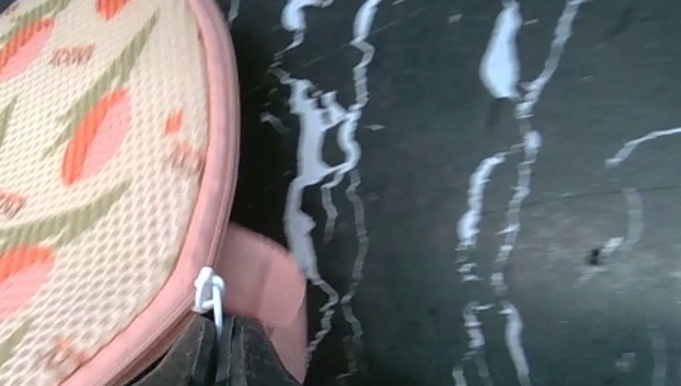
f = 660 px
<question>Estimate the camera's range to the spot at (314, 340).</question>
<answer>The camera is 195 mm from the spot at (314, 340).</answer>
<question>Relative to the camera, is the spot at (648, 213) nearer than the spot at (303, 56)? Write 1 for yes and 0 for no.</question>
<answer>1</answer>
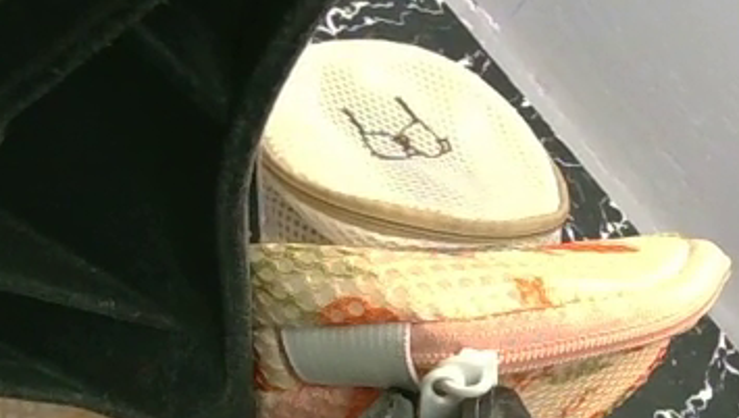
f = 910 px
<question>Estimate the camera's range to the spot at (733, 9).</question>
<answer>The camera is 609 mm from the spot at (733, 9).</answer>
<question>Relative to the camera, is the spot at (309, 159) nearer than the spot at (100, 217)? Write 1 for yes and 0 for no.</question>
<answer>0</answer>
